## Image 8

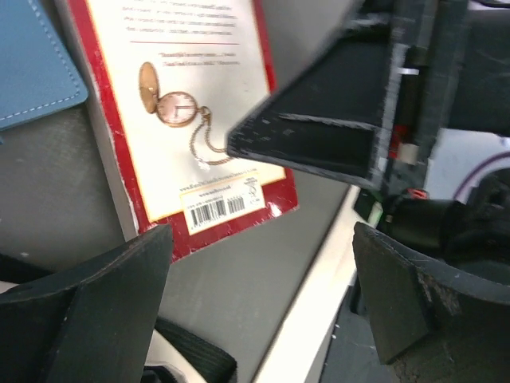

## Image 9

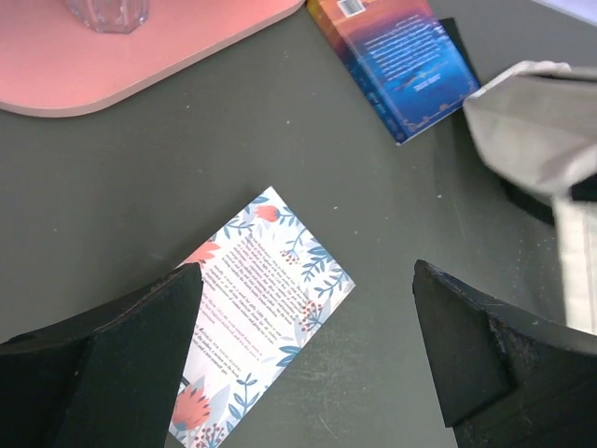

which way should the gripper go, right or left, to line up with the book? right
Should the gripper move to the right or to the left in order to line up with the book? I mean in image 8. left
